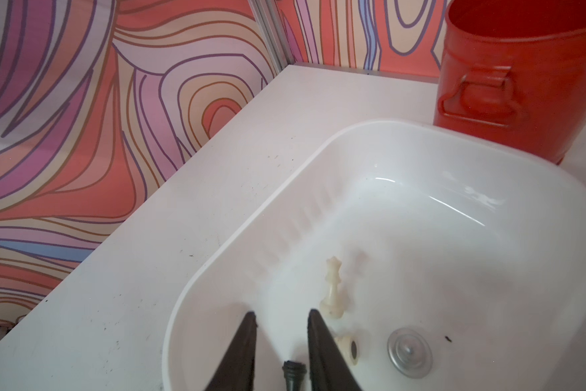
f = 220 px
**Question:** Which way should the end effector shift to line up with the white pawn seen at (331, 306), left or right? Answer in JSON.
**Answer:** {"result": "right"}

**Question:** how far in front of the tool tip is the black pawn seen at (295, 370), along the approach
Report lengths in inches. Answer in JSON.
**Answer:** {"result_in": 1.2}

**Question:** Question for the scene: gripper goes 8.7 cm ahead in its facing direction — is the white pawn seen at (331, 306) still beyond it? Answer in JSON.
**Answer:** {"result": false}

